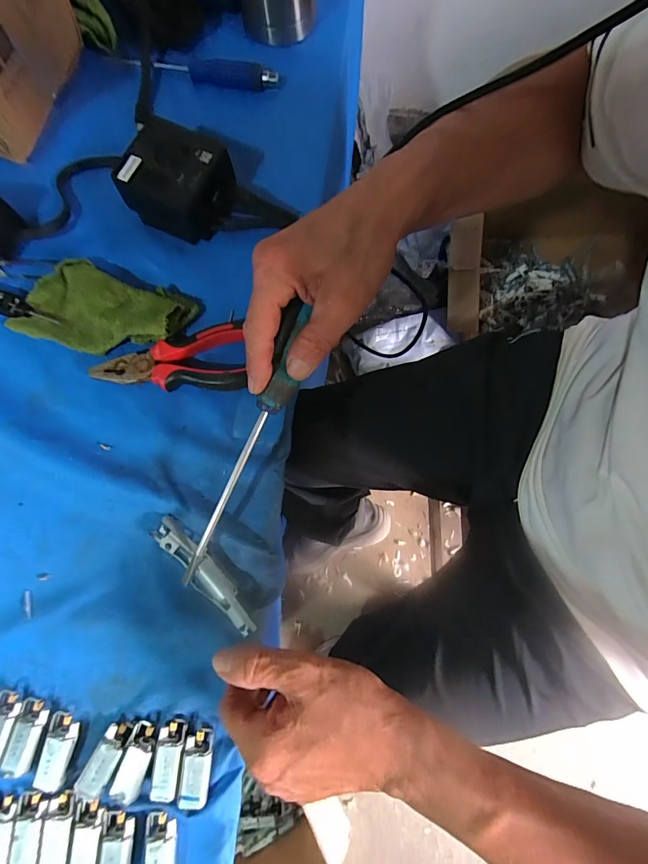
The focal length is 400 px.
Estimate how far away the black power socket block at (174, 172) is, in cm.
36.4
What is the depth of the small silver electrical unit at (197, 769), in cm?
28.4
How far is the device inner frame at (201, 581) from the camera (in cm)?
30.5
